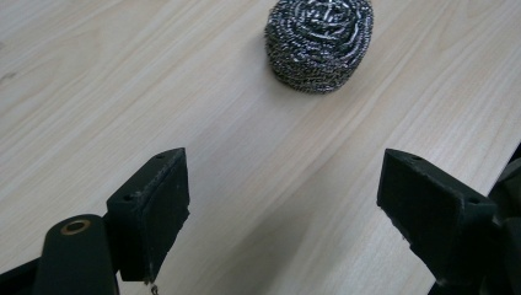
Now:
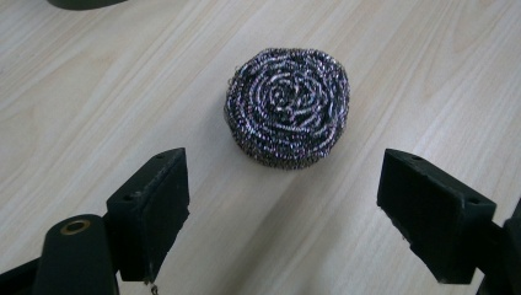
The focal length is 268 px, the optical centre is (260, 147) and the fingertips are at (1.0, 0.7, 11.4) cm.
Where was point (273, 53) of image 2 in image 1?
out of view
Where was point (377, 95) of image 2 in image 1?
[396, 45]
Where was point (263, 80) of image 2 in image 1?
[302, 2]
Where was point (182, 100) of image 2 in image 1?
[226, 33]
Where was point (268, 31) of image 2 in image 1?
out of view
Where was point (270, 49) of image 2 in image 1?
out of view
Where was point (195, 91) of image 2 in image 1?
[238, 27]
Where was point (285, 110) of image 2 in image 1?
[319, 22]
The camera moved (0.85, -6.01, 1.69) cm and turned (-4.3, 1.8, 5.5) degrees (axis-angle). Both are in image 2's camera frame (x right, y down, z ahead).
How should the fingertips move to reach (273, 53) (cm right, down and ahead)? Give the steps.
Same point in image 1: out of view, so can't triangulate
Depth ≈ 12.5 cm
Right of the camera = (x − centre x) × depth / focal length = (273 − 260) × 12.5 / 268 = 0.6 cm
Down from the camera = (y − centre y) × depth / focal length = (53 − 147) × 12.5 / 268 = -4.4 cm
From the fingertips = (right, down, depth) − fingertips = (0.6, -4.4, 12.5) − (1.0, 0.7, 11.4) = (-0.4, -5.1, 1.1) cm
Between the fingers? no
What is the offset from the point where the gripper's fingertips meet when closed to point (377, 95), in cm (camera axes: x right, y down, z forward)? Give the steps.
Same point in image 1: (396, 45)
Lens distortion: small
Corrected for the turn = (396, 45) rotated by (4.3, -1.8, -5.5) degrees = (378, 10)
Shift in y = 10 − 95 = -85 px
Pixels from centre = 10 − 147 = -137 px
Depth = (focal length × move down − pixels from centre × move ahead) / shift = (268 × (-6.01) − (-137) × 1.69) / (-85) = (-1610.68 − (-231.53)) / (-85) = -1379.15 / (-85) = 16.2 cm
Right of the camera = (x − centre x) × depth / focal length = (377 − 260) × 16.2 / 268 = 7.1 cm
Down from the camera = (y − centre y) × depth / focal length = (95 − 147) × 16.2 / 268 = -3.1 cm
From the fingertips = (right, down, depth) − fingertips = (7.1, -3.1, 16.2) − (1.0, 0.7, 11.4) = (6.1, -3.8, 4.8) cm
Between the fingers? no
